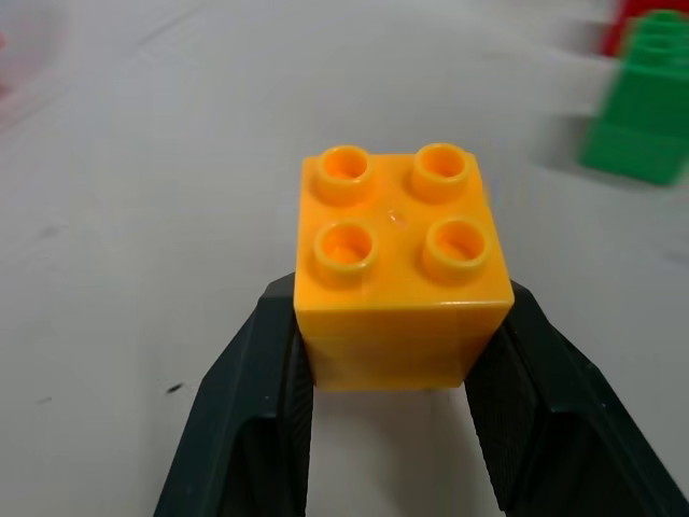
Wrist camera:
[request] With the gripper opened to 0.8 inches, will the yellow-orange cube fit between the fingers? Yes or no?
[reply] no
